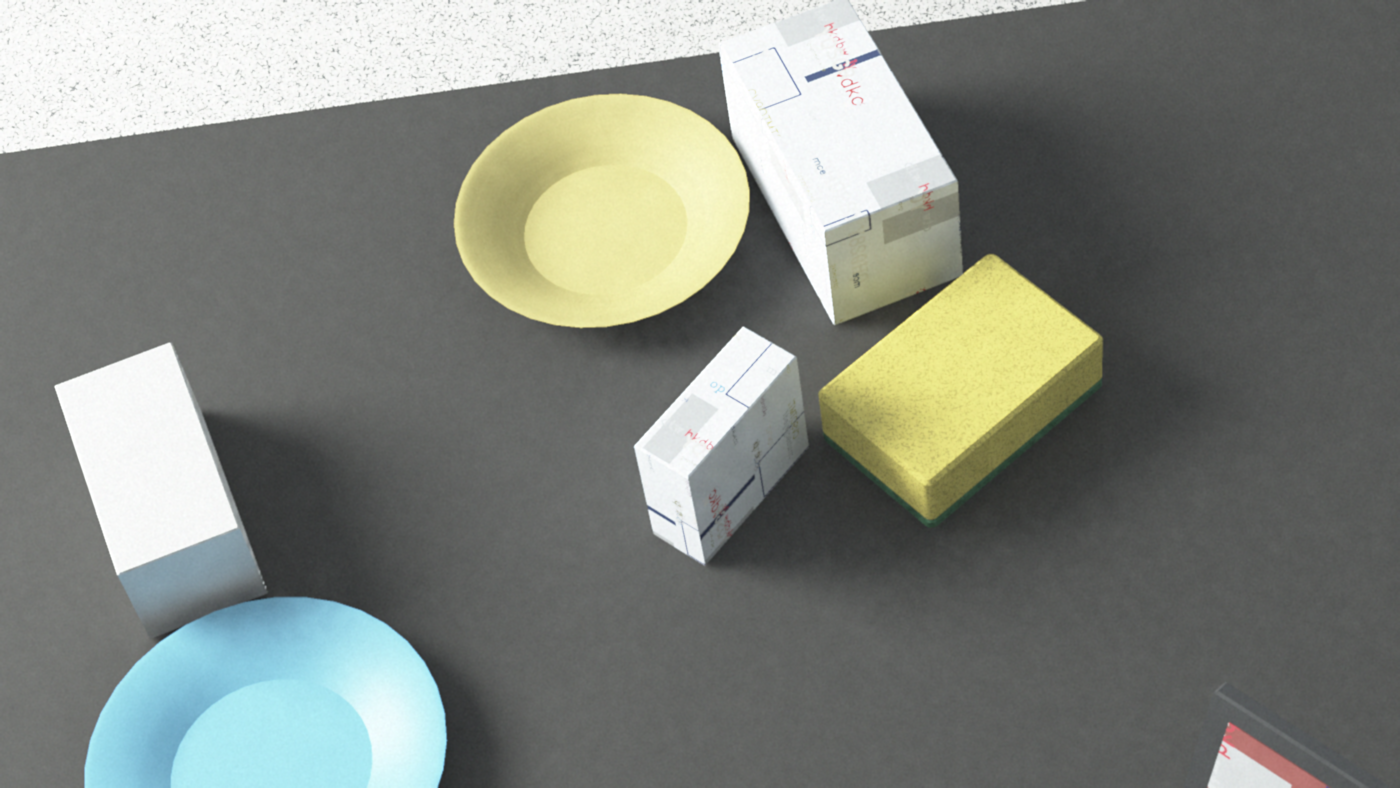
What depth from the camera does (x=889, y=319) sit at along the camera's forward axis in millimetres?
1423

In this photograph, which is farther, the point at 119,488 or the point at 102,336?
the point at 102,336

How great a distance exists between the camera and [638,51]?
2553mm

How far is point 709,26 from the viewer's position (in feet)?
8.403

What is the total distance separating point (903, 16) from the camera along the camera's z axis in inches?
100.16

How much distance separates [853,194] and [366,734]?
0.334m

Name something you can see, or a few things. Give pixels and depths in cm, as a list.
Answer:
- plate (601, 210): 147.6 cm

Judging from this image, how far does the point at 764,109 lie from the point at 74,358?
36.4 cm

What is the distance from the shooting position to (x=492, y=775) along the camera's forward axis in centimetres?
130.3

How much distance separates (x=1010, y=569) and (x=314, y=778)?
325 millimetres

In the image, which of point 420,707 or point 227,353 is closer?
point 420,707

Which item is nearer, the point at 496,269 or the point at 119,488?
the point at 119,488

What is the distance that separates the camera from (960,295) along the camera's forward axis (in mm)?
1380

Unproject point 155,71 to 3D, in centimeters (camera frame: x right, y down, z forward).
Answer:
(-47.9, -28.3, 260.0)

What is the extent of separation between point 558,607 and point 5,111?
1.399m

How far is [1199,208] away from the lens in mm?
1442

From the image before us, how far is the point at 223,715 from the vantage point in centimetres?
133.1

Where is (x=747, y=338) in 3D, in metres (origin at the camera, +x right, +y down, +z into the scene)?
(0.021, -0.025, 1.334)
